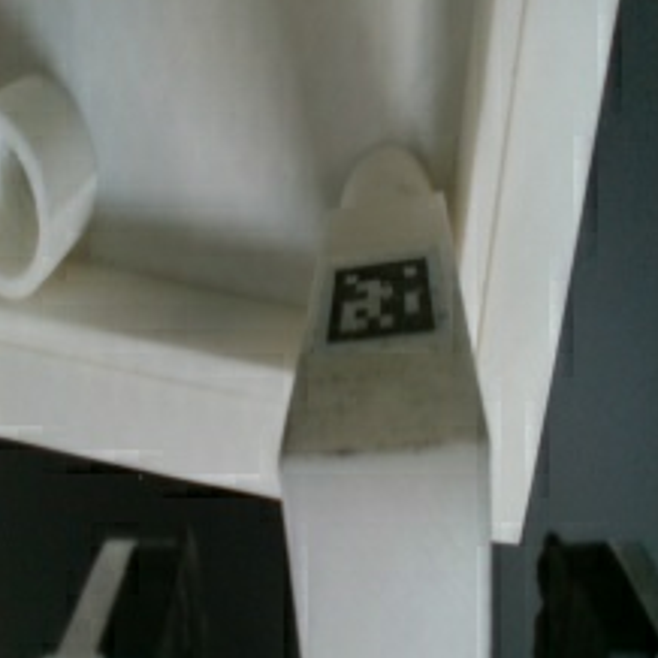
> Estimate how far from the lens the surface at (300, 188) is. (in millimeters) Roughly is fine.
about 154 mm
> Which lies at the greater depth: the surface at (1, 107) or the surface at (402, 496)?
the surface at (1, 107)
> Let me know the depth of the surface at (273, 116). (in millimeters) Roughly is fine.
about 149 mm
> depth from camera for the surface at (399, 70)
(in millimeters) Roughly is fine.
about 142 mm
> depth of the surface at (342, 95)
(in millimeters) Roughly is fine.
about 145 mm
